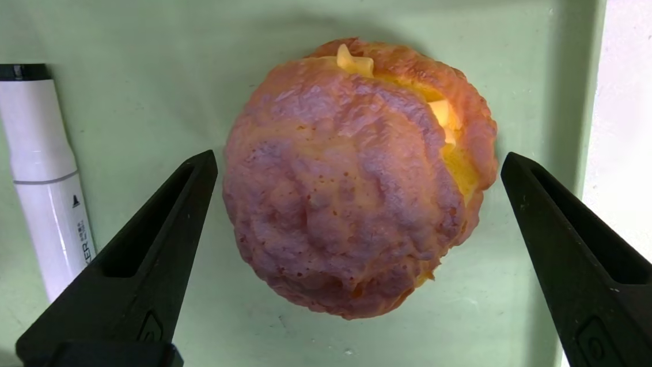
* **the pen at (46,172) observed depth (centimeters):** 12.1
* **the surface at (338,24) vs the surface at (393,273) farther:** surface at (338,24)
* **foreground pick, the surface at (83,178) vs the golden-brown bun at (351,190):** golden-brown bun at (351,190)
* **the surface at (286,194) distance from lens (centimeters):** 7.5
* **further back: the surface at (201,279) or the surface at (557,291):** surface at (201,279)
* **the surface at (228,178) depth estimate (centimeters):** 8.4
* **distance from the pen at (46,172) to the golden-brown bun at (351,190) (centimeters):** 10.7
